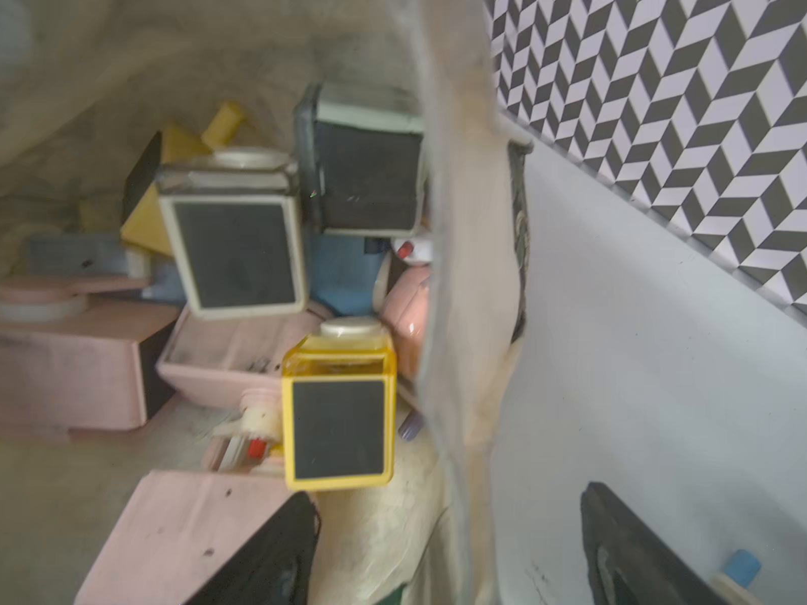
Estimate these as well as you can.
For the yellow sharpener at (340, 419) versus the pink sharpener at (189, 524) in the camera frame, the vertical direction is up.
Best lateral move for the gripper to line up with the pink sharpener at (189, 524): left.
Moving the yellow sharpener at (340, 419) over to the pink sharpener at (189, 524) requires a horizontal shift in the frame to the left.
